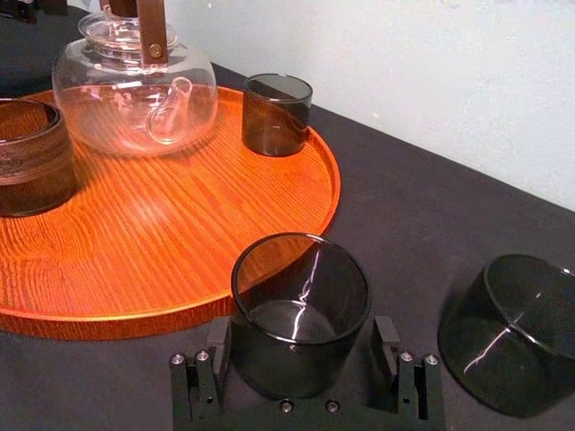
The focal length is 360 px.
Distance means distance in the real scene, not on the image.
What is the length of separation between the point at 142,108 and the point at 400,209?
232 millimetres

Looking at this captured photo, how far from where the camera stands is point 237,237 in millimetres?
257

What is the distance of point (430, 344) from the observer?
0.695 feet

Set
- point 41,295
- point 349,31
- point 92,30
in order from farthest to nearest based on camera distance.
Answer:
point 349,31 → point 92,30 → point 41,295

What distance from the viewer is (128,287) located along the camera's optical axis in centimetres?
21.2

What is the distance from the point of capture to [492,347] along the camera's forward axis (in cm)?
17.0

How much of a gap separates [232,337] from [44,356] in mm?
98

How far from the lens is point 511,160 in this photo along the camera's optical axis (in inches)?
14.57

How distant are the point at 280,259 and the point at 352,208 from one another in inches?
4.98

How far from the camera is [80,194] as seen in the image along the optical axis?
0.893 feet

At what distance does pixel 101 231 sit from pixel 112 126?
96mm

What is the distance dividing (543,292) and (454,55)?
0.864 ft

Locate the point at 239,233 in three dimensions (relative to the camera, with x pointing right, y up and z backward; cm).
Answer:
(-3.7, -0.9, -26.0)

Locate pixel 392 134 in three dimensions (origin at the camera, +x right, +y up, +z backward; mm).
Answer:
(127, 107, -436)

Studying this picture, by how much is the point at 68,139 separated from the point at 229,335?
0.190 meters

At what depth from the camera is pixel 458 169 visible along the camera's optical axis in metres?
0.381

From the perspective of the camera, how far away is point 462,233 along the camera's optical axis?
11.67 inches

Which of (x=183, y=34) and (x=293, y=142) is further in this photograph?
(x=183, y=34)

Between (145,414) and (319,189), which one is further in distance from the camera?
(319,189)

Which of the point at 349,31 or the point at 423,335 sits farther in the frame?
the point at 349,31

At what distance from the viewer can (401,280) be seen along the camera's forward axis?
0.248 meters

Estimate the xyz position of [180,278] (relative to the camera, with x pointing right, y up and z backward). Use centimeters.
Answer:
(-6.9, -3.6, -22.2)

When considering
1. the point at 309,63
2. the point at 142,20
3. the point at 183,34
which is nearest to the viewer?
the point at 142,20
